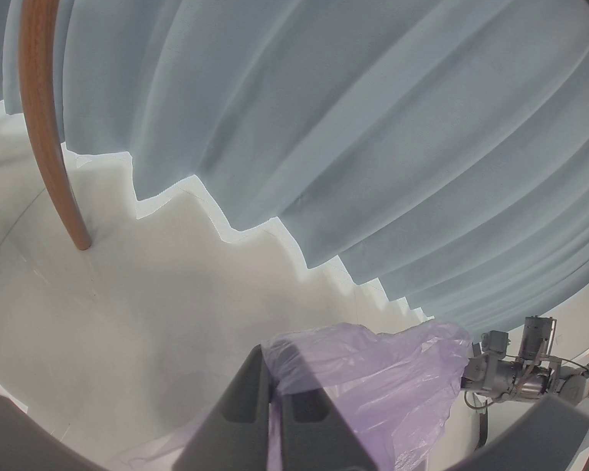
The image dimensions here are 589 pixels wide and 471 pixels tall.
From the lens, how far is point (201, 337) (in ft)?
0.884

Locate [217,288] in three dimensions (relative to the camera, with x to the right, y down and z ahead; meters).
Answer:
(-0.134, 0.095, 0.330)

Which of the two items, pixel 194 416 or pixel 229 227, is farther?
pixel 229 227

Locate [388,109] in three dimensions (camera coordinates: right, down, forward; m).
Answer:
(0.149, -0.192, 0.267)

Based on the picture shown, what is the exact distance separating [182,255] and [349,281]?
0.455 metres

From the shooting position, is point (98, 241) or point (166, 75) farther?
point (98, 241)

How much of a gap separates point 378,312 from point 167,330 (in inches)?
23.28

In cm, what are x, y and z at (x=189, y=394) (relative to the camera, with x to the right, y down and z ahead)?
(-14.5, 23.2, 21.3)

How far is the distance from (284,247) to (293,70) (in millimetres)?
363

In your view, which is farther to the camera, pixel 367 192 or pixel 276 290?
pixel 276 290

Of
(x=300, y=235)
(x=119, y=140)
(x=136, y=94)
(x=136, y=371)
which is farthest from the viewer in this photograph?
(x=300, y=235)

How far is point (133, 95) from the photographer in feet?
0.702

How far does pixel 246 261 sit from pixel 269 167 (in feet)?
0.646

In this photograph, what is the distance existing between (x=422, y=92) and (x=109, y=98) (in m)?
0.471

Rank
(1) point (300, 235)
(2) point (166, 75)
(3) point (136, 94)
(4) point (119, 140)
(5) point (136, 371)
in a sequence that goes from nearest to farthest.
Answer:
(2) point (166, 75) < (5) point (136, 371) < (3) point (136, 94) < (4) point (119, 140) < (1) point (300, 235)

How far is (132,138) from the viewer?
0.279 metres

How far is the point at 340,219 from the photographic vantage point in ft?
1.295

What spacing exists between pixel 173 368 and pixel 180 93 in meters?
0.363

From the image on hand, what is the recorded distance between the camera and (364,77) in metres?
0.179

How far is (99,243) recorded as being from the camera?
22.6 centimetres

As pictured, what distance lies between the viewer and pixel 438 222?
37.6 cm

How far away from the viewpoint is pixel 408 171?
288mm

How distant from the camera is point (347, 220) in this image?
38.6 cm
